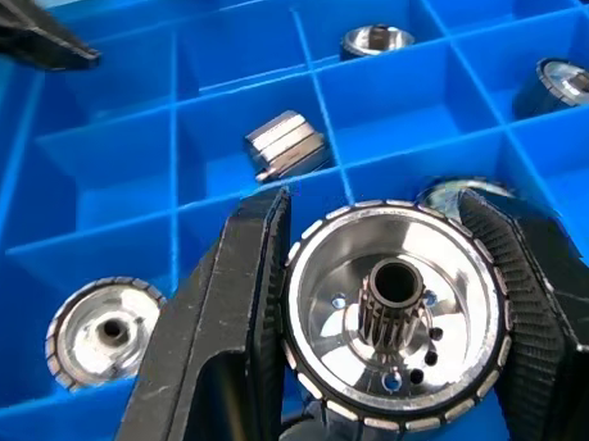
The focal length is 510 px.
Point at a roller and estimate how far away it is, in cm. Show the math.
Position in the image: (393, 328)
Edge pixels: (327, 216), (457, 418)
Size in the image = √((457 − 327)² + (418 − 216)²) = 240 px
Actual size ≈ 3.6 cm
Depth = focal length × actual size / size in the image = 510 × 3.6 / 240 = 7.7 cm
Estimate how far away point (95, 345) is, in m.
0.142
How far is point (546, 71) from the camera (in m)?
0.190
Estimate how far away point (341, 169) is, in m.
0.165
